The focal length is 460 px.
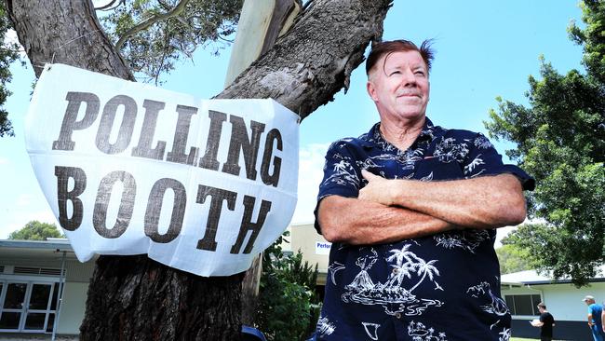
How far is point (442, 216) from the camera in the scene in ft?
4.91

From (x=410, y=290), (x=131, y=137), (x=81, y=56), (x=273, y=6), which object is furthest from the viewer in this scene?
(x=273, y=6)

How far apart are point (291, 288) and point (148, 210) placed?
439 cm

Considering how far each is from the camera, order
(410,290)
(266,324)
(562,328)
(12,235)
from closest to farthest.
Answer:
(410,290) < (266,324) < (562,328) < (12,235)

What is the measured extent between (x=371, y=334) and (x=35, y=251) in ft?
62.9

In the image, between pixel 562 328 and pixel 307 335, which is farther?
pixel 562 328

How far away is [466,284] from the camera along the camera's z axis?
4.72 feet

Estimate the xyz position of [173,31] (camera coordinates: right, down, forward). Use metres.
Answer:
(-2.74, -2.96, 9.83)

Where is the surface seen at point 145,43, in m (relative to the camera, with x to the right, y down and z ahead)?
(-3.43, -2.78, 10.10)

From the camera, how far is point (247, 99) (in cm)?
221

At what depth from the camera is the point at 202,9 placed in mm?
9469

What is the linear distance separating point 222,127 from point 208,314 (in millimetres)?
795

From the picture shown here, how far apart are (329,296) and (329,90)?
135cm

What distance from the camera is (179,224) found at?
1865 millimetres

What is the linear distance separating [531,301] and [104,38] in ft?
92.1

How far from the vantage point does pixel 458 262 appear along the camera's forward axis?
1472mm

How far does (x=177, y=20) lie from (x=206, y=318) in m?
8.53

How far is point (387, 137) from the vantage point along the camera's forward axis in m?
1.93

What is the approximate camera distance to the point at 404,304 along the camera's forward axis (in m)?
1.43

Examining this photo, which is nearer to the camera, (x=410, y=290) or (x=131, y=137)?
(x=410, y=290)

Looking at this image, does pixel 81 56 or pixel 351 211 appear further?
pixel 81 56

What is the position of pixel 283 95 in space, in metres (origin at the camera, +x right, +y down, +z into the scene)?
(-0.10, -0.38, 2.36)

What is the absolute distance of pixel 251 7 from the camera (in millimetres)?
4176
